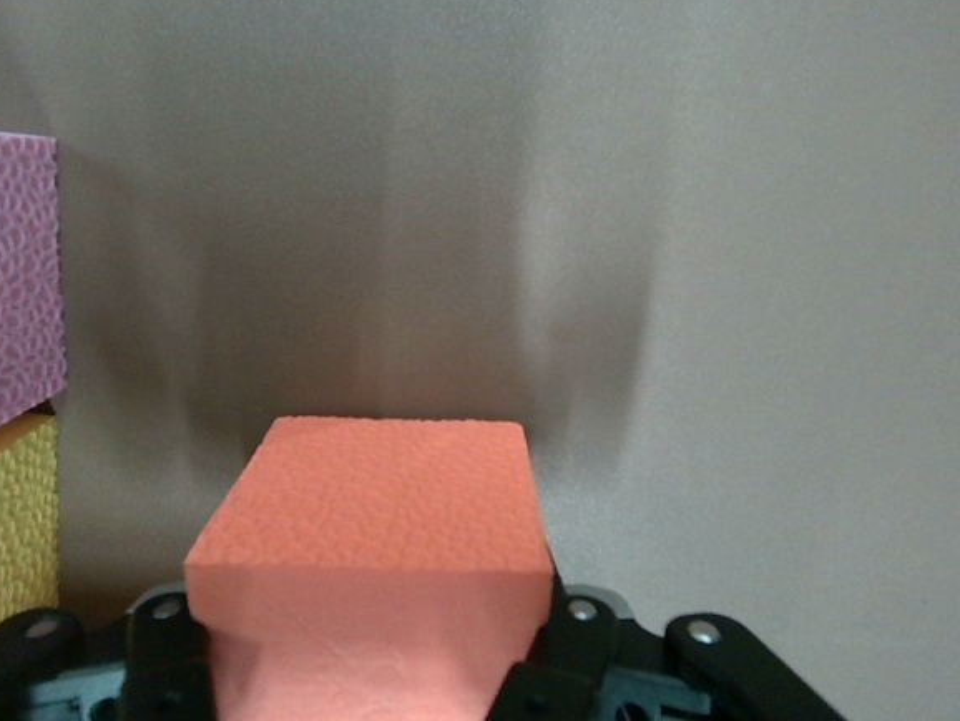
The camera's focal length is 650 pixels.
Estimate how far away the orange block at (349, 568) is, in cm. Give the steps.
True size ≈ 5.8 cm
Endpoints: (185, 568), (552, 568)
Apparent size = 552 - 185 = 367 px
Distance = focal length * true size / apparent size = 650 * 5.8 / 367 = 10.3 cm
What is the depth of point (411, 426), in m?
0.150
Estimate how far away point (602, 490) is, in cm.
16.4
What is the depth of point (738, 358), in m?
0.155
